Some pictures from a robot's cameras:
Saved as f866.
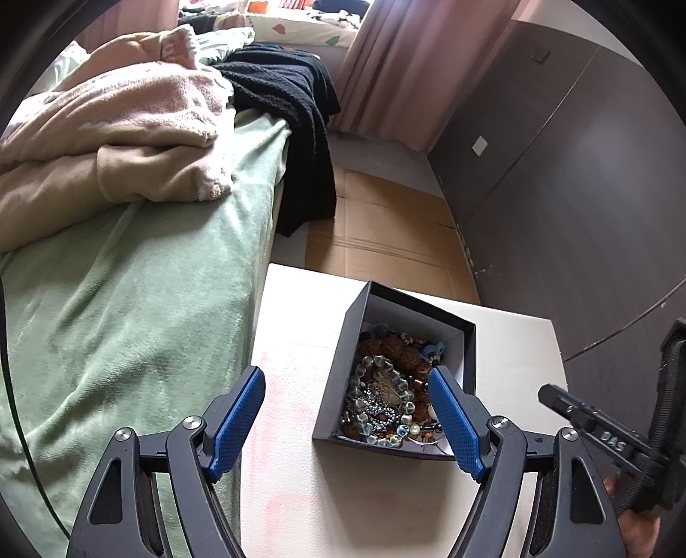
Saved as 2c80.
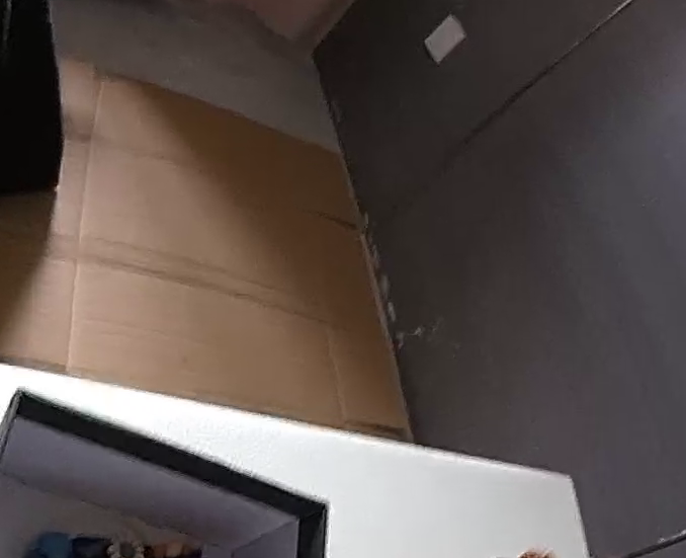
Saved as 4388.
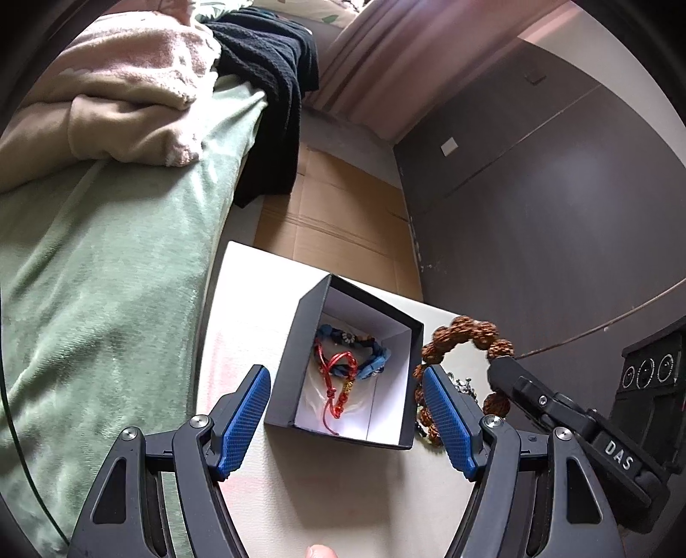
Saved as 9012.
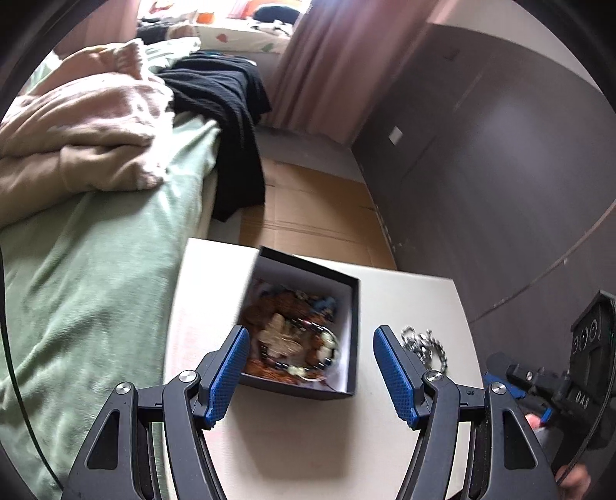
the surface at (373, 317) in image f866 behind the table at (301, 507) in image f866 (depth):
3.0 inches
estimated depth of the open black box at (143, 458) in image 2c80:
6.5 inches
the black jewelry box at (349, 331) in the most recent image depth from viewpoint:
8.3 inches
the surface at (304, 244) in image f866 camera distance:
33.0 inches
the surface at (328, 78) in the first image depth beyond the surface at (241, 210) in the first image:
18.6 inches
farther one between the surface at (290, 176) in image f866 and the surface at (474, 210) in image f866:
the surface at (474, 210) in image f866
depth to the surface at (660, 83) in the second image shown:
32.1 inches
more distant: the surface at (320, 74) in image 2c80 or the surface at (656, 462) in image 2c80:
the surface at (320, 74) in image 2c80
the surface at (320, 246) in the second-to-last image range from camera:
34.7 inches
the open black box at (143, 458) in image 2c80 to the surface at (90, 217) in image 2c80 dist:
30.7 inches
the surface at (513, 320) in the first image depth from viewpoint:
12.4 inches
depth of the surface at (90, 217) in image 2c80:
34.2 inches
